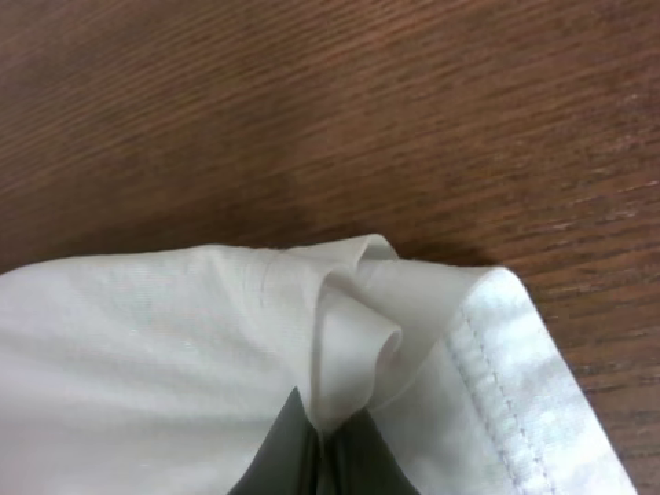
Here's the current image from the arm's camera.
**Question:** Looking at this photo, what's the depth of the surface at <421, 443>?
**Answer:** About 0.101 metres.

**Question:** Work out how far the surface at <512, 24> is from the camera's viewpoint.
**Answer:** About 0.105 metres.

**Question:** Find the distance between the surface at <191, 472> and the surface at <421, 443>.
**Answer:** About 0.061 metres.

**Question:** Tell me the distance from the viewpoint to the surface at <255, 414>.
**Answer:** About 0.112 metres.

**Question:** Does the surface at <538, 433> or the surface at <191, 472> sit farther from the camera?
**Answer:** The surface at <191, 472>.

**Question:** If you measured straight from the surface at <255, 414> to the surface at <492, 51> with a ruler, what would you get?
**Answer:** About 0.106 metres.

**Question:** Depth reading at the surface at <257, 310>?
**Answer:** About 0.111 metres.

